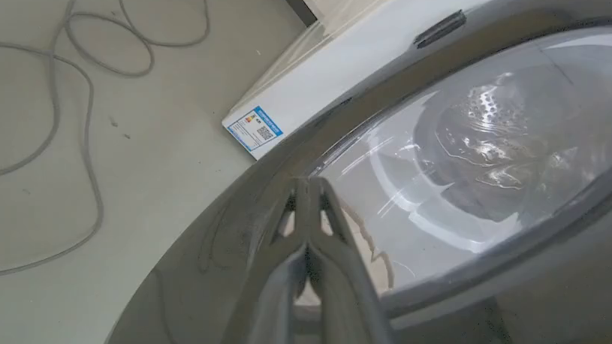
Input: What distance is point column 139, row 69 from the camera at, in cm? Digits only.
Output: 67.4
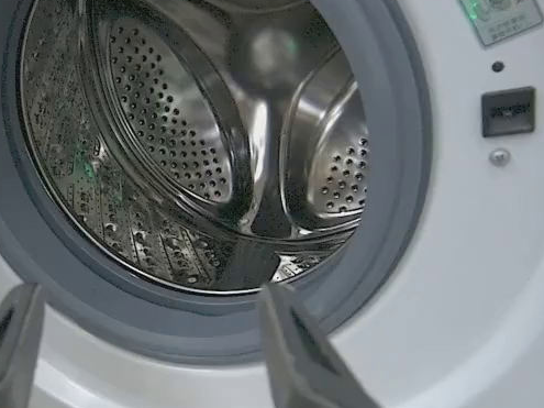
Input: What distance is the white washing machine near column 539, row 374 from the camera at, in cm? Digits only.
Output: 32.9
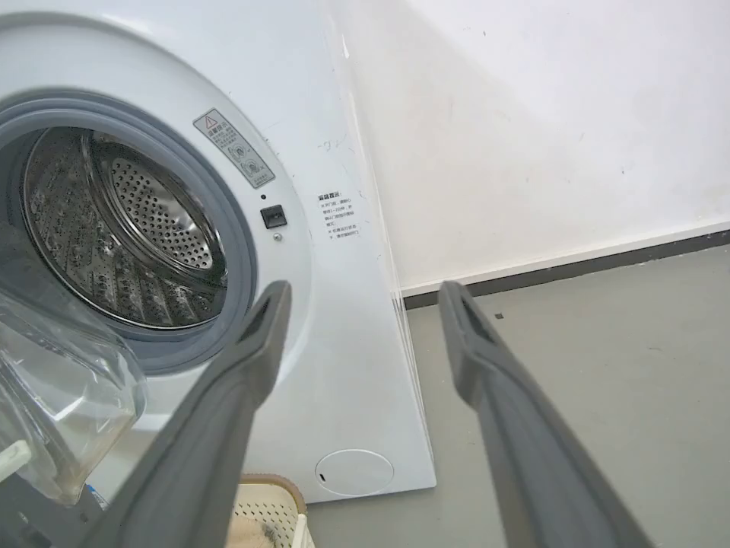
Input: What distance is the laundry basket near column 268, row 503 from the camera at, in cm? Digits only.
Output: 52.2
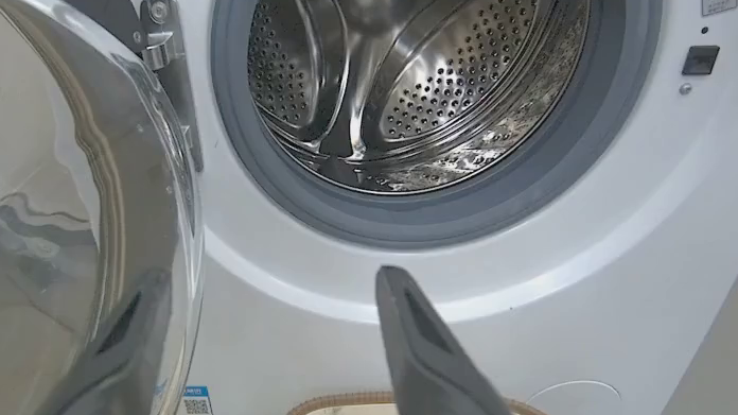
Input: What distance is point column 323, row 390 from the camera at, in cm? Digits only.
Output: 57.3
